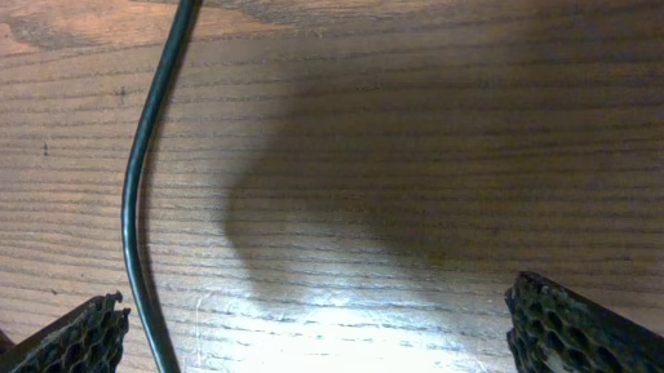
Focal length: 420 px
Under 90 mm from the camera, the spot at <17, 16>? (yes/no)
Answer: No.
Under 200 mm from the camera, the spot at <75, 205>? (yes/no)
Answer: Yes.
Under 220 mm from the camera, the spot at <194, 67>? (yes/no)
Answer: Yes.
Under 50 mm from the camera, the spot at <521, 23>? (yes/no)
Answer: No.
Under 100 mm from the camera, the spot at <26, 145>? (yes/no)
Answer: No.
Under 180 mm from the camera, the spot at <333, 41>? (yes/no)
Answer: Yes.
